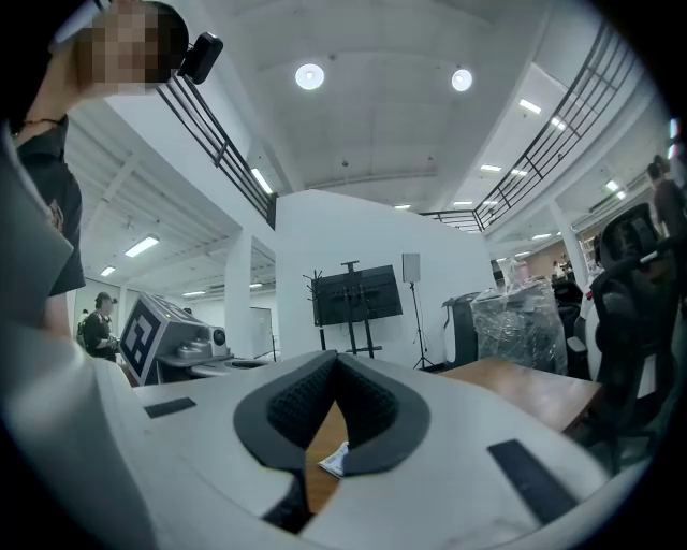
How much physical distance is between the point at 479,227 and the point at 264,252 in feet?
19.395

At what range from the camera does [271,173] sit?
15.542ft

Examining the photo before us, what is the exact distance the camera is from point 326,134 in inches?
153.73

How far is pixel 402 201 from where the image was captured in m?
6.710

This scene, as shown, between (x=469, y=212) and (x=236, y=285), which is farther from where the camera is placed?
(x=469, y=212)

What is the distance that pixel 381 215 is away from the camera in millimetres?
2700

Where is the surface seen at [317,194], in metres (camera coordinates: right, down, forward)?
(-0.415, -1.543, 2.990)

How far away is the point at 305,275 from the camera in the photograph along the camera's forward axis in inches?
95.13

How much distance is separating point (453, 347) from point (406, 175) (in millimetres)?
6008

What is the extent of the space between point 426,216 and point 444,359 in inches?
159.23

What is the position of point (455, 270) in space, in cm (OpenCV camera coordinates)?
(191.8, -5.3, 231.2)

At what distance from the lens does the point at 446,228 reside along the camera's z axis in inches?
98.85

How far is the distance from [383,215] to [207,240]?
3159 mm

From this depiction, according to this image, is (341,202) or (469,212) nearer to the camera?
(341,202)

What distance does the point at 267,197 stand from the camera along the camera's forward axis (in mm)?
3085

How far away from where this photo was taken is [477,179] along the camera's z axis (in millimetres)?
4672

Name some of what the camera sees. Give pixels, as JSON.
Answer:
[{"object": "pack", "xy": [335, 461]}]

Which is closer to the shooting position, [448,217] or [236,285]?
[236,285]
